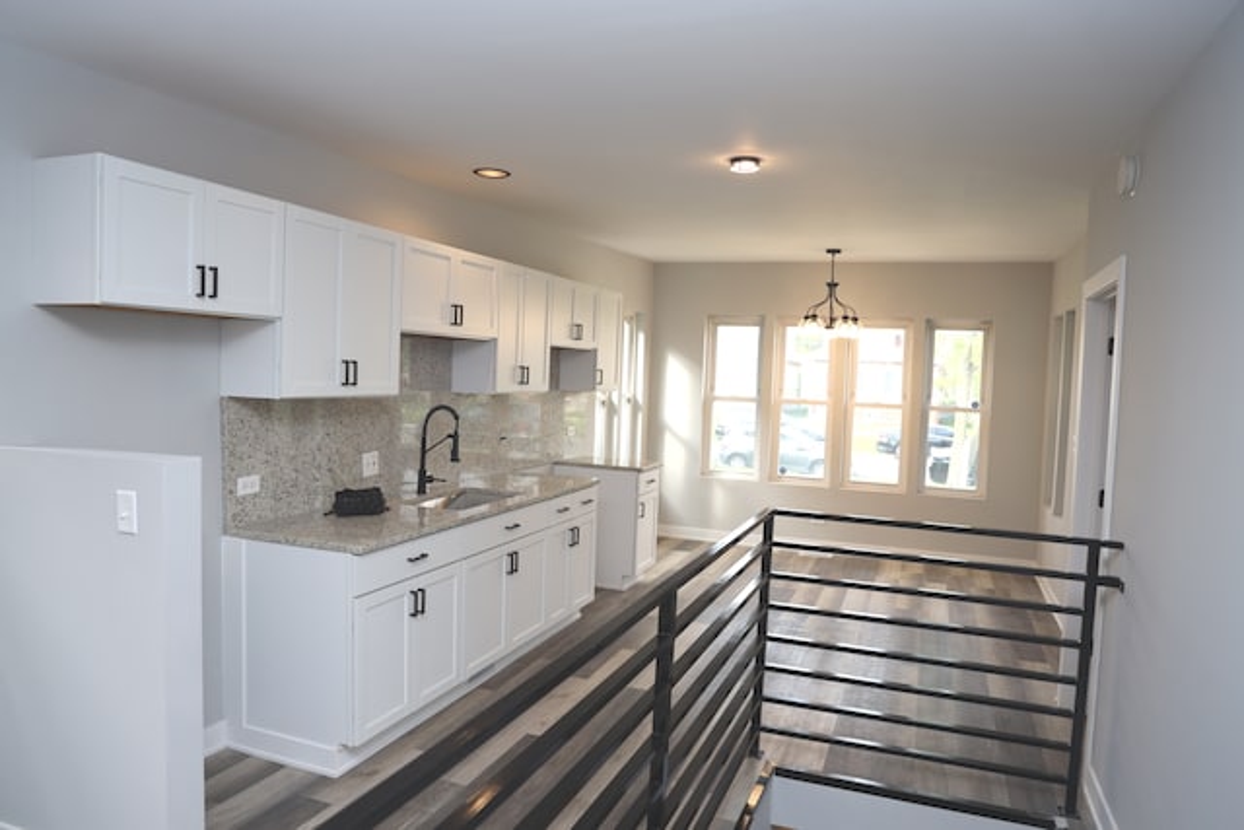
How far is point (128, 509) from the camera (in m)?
2.463
